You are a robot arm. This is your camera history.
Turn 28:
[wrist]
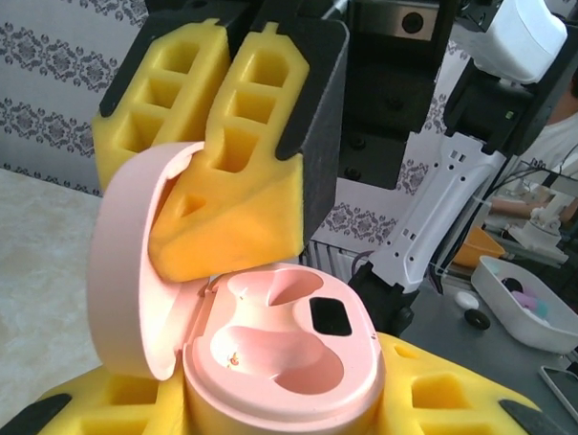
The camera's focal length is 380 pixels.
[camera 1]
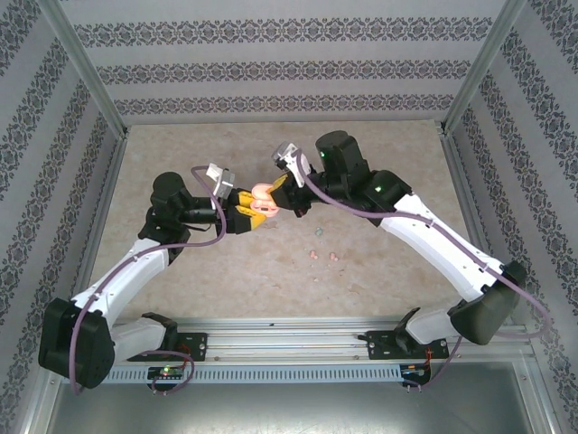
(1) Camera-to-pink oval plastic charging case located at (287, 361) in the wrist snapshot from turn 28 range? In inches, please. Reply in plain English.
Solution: Approximately 3.1 inches.
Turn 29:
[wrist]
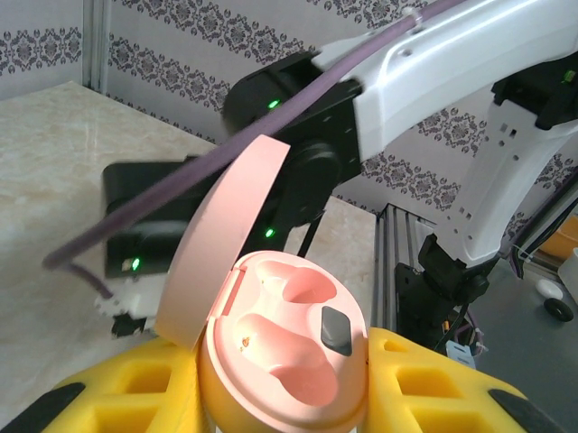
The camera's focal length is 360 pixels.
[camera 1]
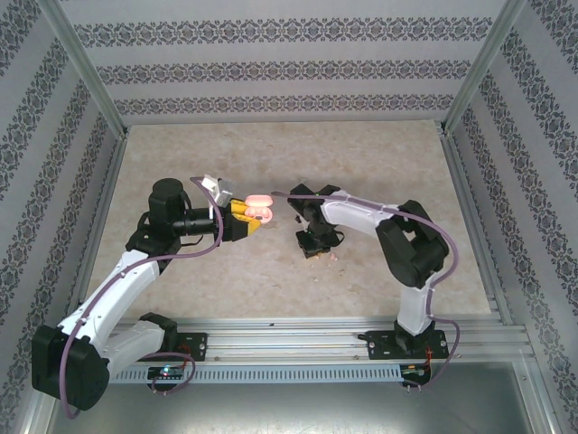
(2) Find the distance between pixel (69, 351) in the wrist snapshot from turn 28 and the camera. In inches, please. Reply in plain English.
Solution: I'd estimate 16.0 inches.
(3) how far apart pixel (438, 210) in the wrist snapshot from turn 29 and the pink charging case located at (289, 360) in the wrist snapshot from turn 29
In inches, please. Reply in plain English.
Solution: The distance is about 30.5 inches.
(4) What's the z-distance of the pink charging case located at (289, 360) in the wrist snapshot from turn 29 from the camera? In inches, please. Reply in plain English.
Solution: 3.3 inches.
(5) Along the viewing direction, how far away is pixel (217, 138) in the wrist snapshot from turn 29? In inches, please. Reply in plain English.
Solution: About 32.3 inches.
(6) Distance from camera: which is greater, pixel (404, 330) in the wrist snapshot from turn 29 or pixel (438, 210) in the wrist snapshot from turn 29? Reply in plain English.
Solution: I'd go with pixel (438, 210) in the wrist snapshot from turn 29.
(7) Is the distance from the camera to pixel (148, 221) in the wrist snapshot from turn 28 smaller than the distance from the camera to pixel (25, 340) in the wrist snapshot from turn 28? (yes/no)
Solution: yes
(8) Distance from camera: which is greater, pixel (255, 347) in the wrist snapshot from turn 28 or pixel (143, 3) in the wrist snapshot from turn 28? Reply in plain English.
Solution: Probably pixel (143, 3) in the wrist snapshot from turn 28.
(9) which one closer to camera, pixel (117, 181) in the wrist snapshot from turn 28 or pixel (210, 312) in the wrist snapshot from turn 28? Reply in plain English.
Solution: It's pixel (117, 181) in the wrist snapshot from turn 28.
